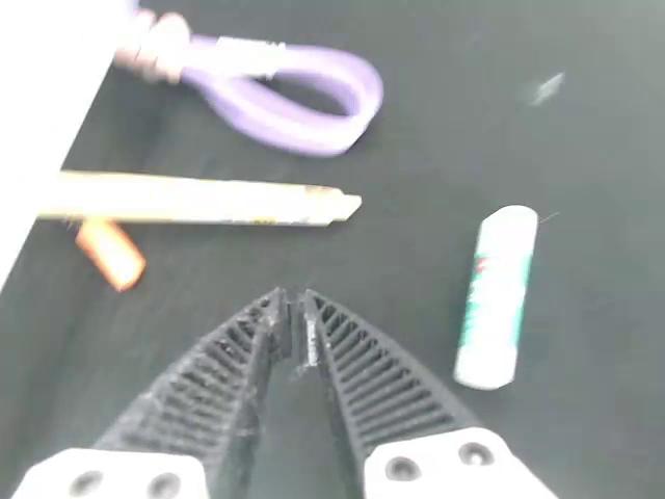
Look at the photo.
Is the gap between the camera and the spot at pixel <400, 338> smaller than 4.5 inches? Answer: Nope.
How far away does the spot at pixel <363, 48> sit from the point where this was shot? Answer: 10.3 inches.
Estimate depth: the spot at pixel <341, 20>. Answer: 10.4 inches.
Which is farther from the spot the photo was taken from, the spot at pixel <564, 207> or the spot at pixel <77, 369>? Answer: The spot at pixel <564, 207>.
